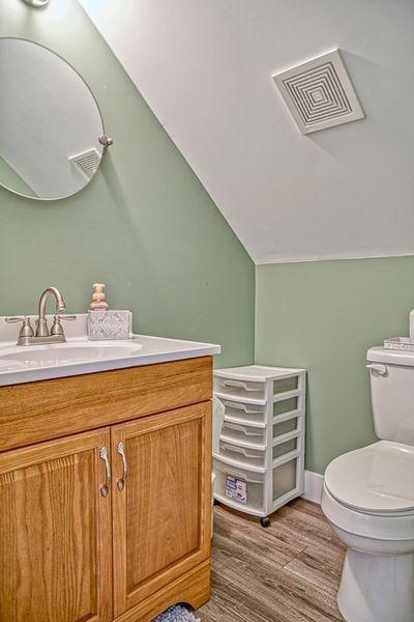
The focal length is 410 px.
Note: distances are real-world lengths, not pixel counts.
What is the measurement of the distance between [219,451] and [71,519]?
43.2 inches

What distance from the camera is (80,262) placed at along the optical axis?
1.59 meters

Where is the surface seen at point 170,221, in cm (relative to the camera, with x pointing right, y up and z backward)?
(-17, 41, -189)

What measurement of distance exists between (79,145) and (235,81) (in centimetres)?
65

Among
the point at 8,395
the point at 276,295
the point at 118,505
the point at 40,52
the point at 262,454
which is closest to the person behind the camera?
the point at 8,395

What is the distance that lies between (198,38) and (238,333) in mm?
1349

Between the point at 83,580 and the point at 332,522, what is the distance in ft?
2.45

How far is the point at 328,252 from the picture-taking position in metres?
2.02

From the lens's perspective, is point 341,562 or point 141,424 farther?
point 341,562

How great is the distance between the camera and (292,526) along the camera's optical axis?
1895 millimetres

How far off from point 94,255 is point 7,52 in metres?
0.73

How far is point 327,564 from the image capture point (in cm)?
162

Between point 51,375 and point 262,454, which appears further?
point 262,454

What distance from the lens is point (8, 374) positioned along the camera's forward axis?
0.89m

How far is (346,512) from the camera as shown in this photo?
1255 mm

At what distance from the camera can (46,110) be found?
59.3 inches

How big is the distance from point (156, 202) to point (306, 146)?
67 cm

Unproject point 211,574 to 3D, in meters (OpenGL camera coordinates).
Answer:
(0.02, -0.99, -1.56)

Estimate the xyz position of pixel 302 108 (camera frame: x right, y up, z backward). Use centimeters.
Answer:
(36, 75, -154)

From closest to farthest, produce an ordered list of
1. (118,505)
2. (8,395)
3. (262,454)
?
(8,395), (118,505), (262,454)

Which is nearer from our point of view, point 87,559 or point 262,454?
point 87,559

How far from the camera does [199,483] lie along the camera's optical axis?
133cm

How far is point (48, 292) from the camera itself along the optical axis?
1370 mm
